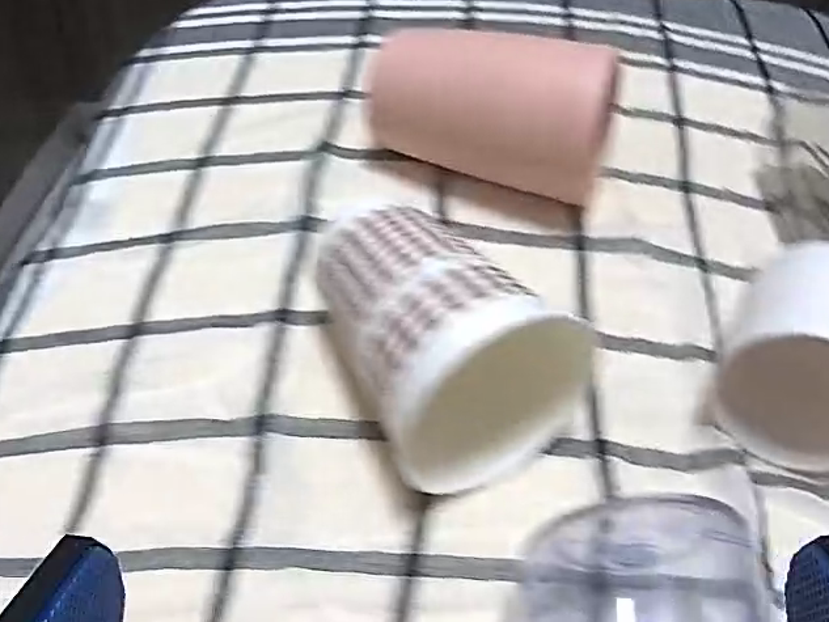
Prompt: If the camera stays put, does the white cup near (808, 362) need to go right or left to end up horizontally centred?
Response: left

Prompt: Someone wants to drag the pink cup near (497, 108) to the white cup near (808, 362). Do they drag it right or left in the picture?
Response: right

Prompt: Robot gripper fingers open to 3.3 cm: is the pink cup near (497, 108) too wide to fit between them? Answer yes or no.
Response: yes

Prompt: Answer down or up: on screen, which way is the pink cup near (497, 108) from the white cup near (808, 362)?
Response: up

